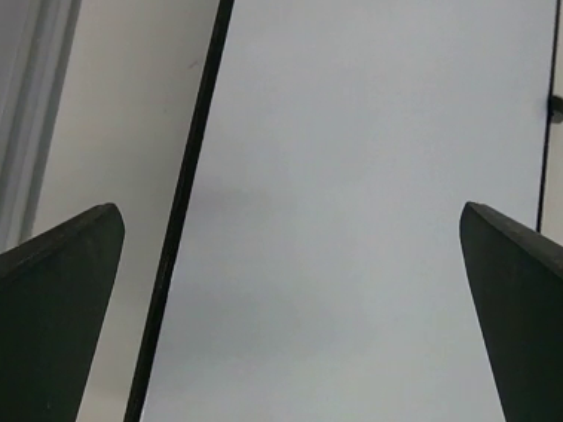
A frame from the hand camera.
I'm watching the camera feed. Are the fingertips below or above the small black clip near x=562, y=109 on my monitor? below
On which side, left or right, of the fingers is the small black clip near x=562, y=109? right
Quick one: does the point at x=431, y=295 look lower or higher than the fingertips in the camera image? lower
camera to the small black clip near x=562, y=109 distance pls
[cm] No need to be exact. 46 centimeters
